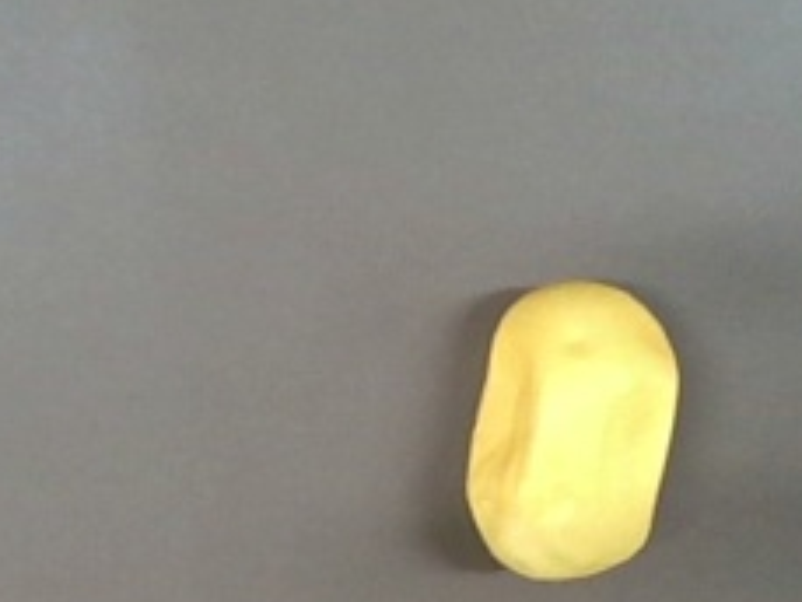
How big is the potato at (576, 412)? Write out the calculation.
Real span ≈ 9.5 cm
Endpoints: (538, 578), (607, 285)
Apparent span = √((607 − 538)² + (578 − 285)²) = 301 px
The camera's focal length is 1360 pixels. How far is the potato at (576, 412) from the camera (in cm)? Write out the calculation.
Distance = focal length × real span ÷ apparent span = 1360 × 9.5 ÷ 301 = 42.9 cm
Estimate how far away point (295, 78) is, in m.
0.43
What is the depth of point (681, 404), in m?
0.45
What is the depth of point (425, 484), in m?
0.46
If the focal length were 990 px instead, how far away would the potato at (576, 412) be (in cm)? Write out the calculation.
Distance = focal length × real span ÷ apparent span = 990 × 9.5 ÷ 301 = 31.2 cm
